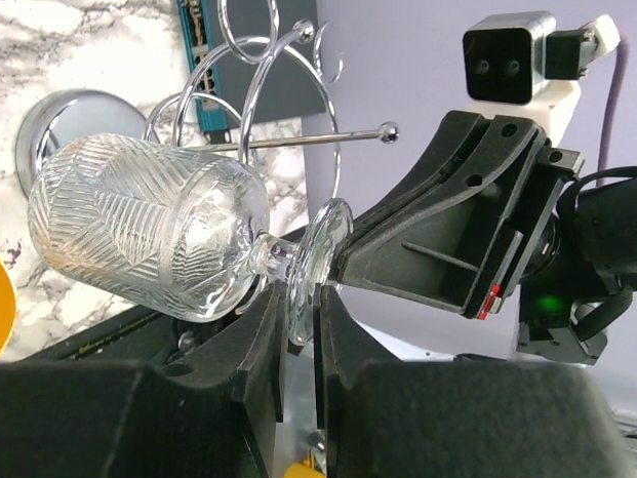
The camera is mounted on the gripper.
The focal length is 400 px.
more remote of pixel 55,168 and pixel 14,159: Pixel 14,159
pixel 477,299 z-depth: 20.1 cm
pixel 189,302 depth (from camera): 14.7 cm
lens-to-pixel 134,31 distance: 43.2 cm
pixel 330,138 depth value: 28.1 cm
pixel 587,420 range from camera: 3.2 cm
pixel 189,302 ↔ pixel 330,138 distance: 17.2 cm
